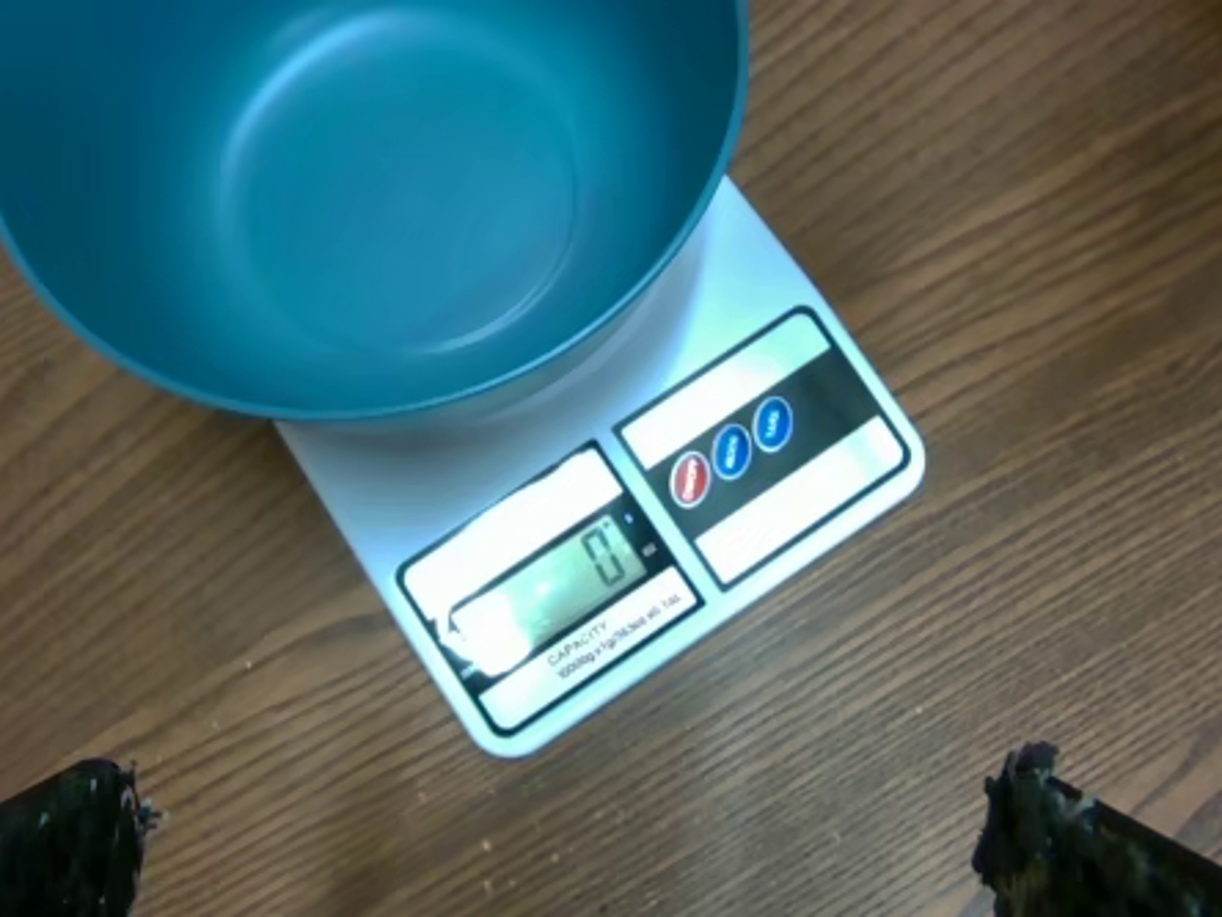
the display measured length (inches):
2
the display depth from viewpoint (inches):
10
